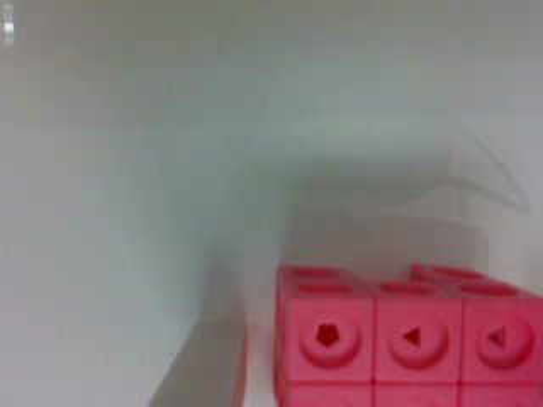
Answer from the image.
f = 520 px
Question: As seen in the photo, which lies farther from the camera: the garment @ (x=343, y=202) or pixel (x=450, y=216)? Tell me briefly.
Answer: I don't see any garment in this image.

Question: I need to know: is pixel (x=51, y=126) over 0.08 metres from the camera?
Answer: yes

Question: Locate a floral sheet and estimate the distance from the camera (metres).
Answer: This photo doesn't show any floral sheet.

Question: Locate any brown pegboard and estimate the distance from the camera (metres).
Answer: This photo doesn't show any brown pegboard.

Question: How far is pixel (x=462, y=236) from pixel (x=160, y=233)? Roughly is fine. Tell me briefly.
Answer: Roughly 0.09 metres.

